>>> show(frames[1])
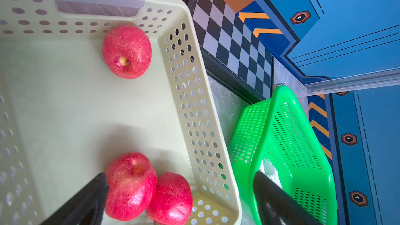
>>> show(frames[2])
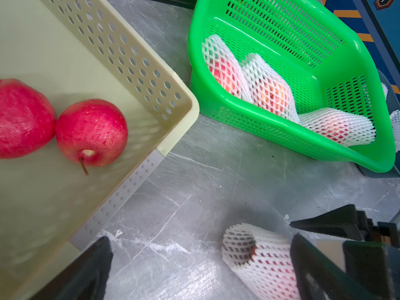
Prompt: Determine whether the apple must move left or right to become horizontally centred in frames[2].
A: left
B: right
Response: B

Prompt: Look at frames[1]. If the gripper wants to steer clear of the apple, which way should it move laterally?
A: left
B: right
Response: B

